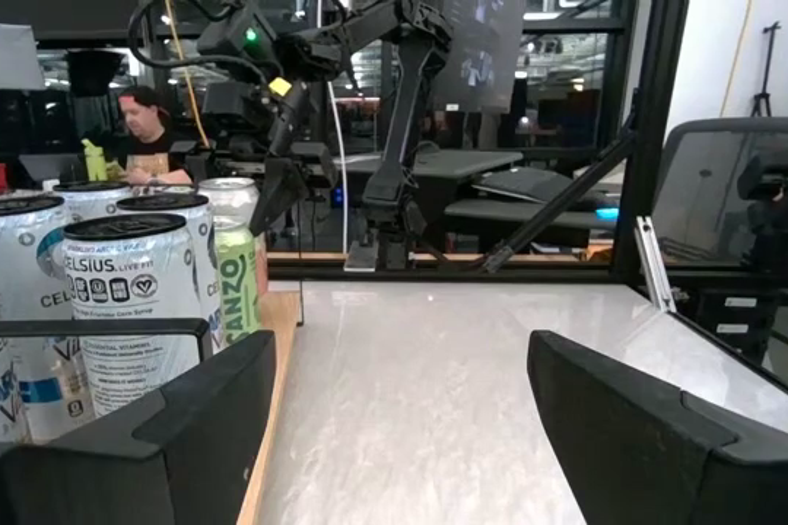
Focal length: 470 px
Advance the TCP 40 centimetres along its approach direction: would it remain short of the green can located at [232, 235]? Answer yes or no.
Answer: no
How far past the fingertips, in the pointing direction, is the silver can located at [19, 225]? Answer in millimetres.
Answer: about 165 millimetres
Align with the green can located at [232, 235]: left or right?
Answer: left
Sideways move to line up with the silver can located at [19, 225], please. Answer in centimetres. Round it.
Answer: left 21 centimetres
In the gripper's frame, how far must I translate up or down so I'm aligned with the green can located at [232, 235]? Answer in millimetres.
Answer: down 49 millimetres
